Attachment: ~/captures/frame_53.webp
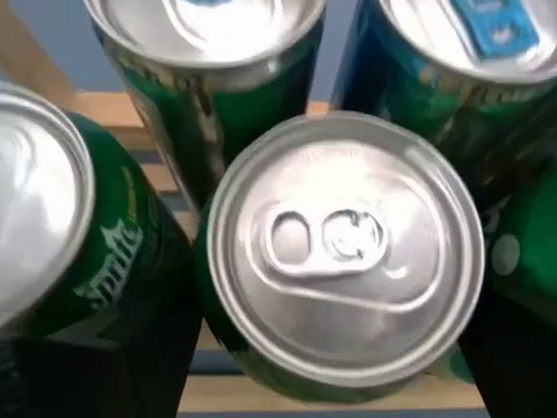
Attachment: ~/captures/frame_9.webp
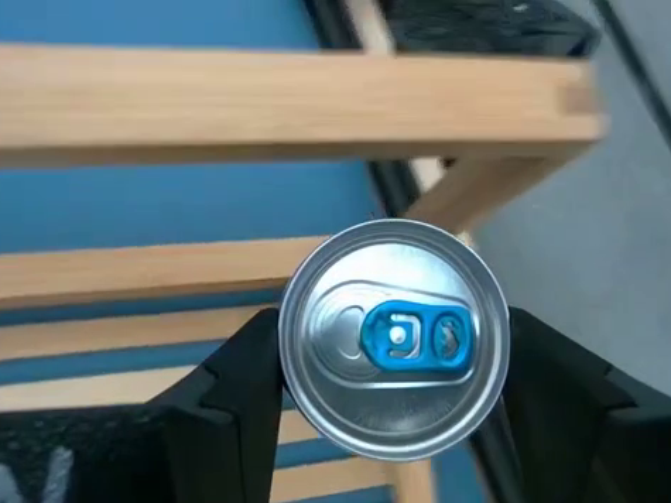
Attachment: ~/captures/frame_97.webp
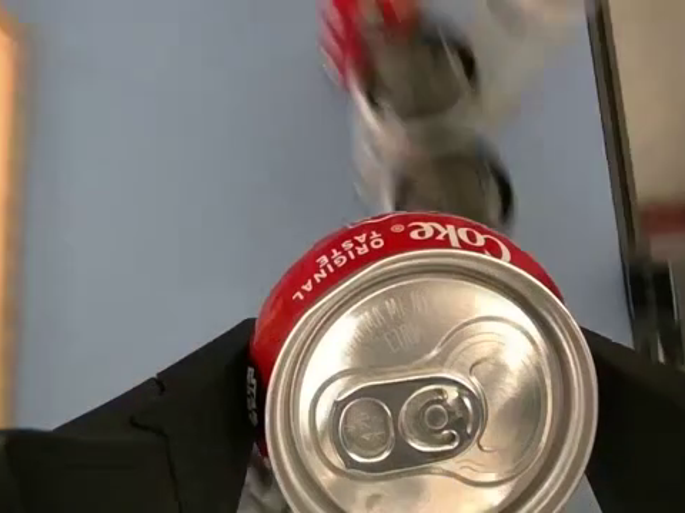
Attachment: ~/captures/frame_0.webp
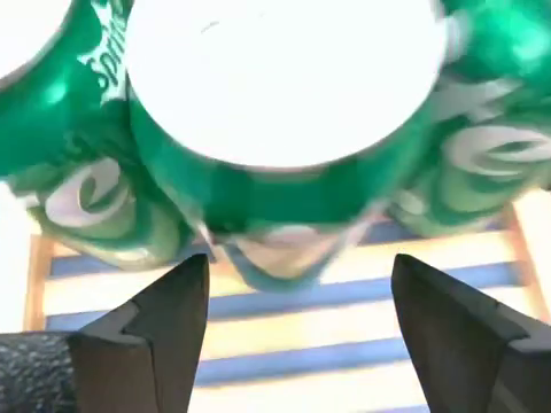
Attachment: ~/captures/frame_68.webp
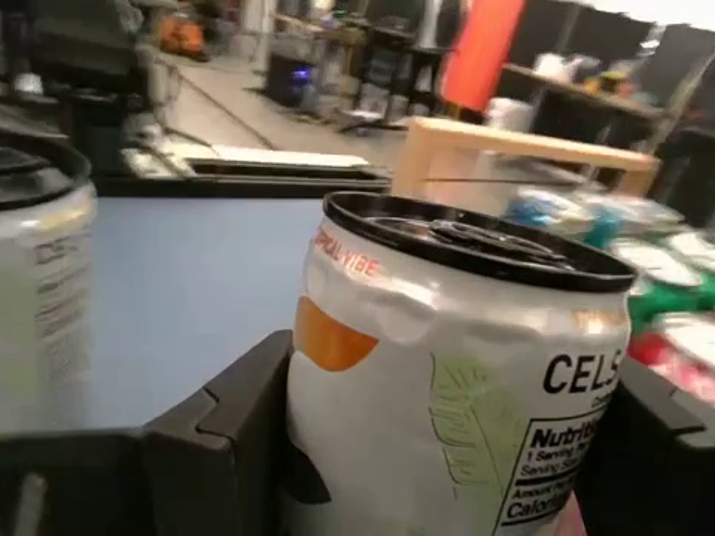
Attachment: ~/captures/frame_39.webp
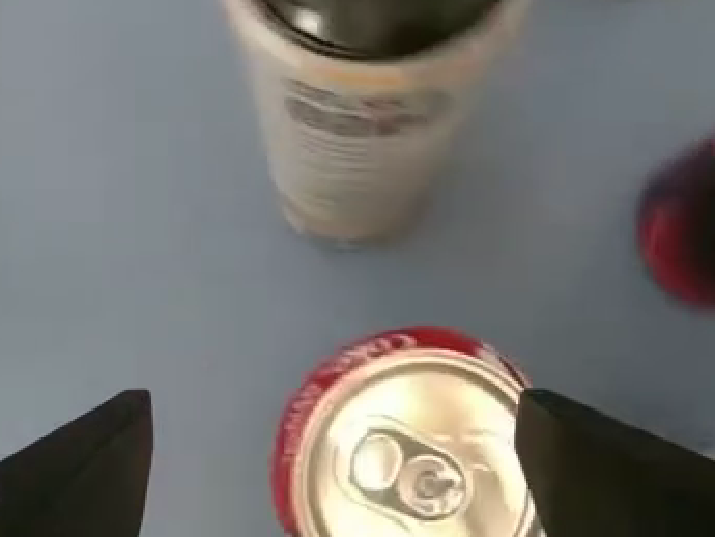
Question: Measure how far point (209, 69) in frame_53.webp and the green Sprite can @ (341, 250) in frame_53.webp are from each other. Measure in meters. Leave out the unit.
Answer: 0.041

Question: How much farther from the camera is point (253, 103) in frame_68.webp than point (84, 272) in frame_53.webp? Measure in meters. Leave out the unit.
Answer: 4.275

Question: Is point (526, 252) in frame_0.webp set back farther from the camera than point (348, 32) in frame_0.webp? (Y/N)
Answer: Y

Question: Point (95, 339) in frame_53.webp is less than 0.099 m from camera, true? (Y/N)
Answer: Y

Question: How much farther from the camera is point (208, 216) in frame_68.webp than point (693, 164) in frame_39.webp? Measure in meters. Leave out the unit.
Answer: 0.240

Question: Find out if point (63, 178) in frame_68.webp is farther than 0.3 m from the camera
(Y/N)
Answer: N

